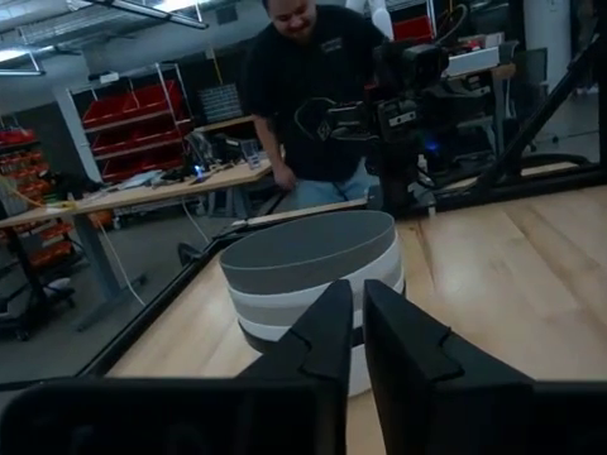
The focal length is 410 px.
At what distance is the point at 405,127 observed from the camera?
55.4 centimetres

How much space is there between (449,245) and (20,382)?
2674 mm

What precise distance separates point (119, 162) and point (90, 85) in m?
0.987

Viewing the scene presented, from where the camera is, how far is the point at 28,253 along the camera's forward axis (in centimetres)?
327.2

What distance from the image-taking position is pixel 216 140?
2623mm

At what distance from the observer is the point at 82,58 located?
509.8 cm

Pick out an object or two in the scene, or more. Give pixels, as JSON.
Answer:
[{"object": "person", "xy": [312, 89]}]

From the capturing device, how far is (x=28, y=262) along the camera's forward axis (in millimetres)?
3107

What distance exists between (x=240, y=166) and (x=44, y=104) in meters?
3.969

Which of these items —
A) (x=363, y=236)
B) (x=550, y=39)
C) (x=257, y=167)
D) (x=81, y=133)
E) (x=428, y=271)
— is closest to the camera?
(x=363, y=236)

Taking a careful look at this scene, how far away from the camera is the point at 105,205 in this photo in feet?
7.940

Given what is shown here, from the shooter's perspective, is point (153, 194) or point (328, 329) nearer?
point (328, 329)

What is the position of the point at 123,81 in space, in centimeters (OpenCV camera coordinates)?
(-208.3, -169.2, 486.2)

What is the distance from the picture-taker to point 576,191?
2.188 ft

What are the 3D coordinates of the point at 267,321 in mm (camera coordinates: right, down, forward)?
(-27, 72, 315)

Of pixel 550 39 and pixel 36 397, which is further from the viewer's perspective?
pixel 550 39

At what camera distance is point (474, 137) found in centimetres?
256.1

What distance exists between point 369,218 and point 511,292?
0.613 ft
